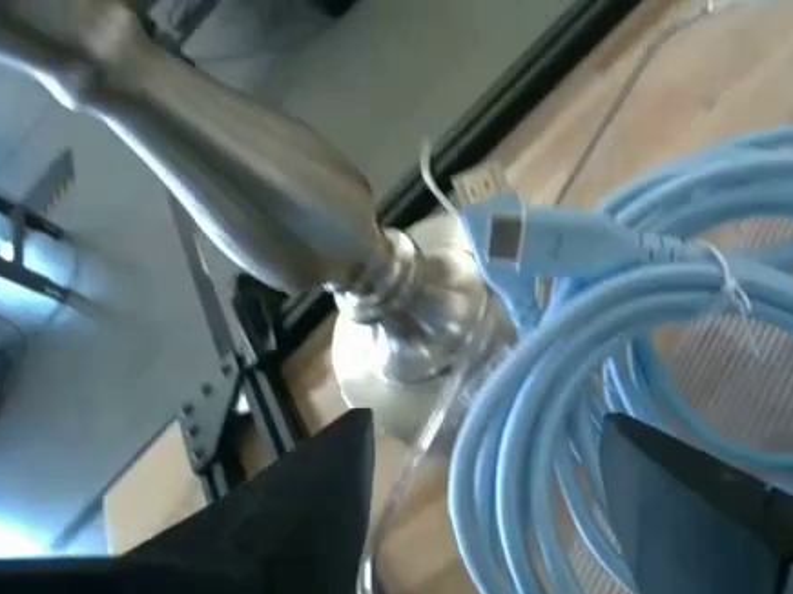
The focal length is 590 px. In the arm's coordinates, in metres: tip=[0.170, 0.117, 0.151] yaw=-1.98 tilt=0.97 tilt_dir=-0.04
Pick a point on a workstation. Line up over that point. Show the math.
Workstation: at (653, 79)
Where the gripper would land: (652, 564)
Offset right in the picture ≈ 0.051 m
Offset up in the picture ≈ 0.255 m
Picture right, in the arm's axes = (cos(yaw), sin(yaw)) = (cos(-1.98), sin(-1.98)) = (-0.398, -0.917)
Picture up, in the arm's axes = (-sin(yaw), cos(yaw)) = (0.917, -0.398)
Move = offset right · picture right + offset up · picture up = 0.051 · (-0.398, -0.917) + 0.255 · (0.917, -0.398) = (0.214, -0.148) m
Goal = tip + move = (0.170, 0.117) + (0.214, -0.148) = (0.384, -0.031) m
Length of the move = √(0.214² + (-0.148)²) = 0.260 m
Lined up already (within 0.02 m)? 0.260 ≥ 0.02, so no
